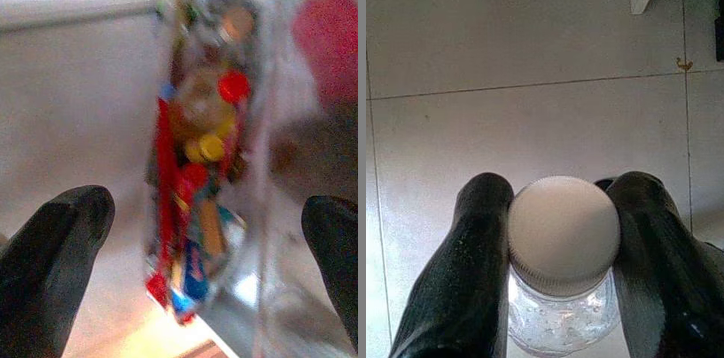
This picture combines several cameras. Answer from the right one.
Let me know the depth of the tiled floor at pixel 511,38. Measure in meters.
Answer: 0.643
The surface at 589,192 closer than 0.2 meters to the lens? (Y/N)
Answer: Y
